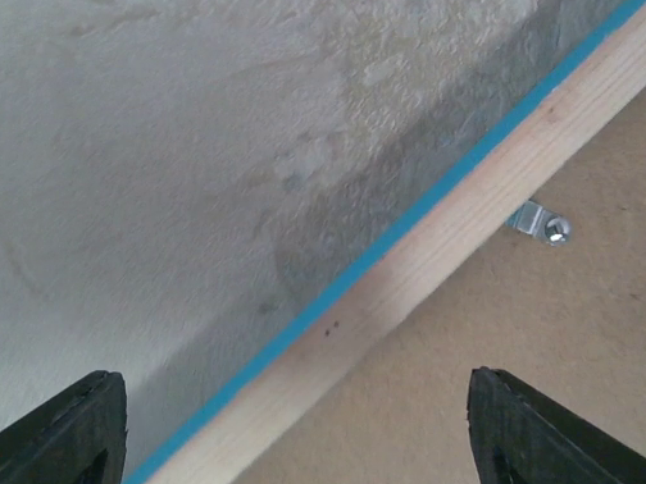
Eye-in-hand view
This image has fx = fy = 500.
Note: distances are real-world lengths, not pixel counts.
Q1. What's the straight distance from the spot at pixel <606, 35> over to the spot at pixel <168, 293>?
A1. approximately 12.8 centimeters

Q2. Camera-to-spot at pixel <168, 293> range?
A2. approximately 13.4 centimeters

Q3. Can you tell how far the spot at pixel <606, 35> is from the camera?
A3. approximately 12.2 centimeters

Q4. Using depth, how far is the spot at pixel <323, 133> from the spot at pixel <401, 23>?
A4. approximately 3.6 centimeters

Q5. Where along the depth axis is the spot at pixel <331, 354>, counting from the camera?
A5. approximately 12.0 centimeters

Q6. Could you estimate how far the spot at pixel <149, 391> is from the camera?
A6. approximately 13.5 centimeters

Q7. The spot at pixel <323, 133> — depth?
A7. approximately 13.4 centimeters

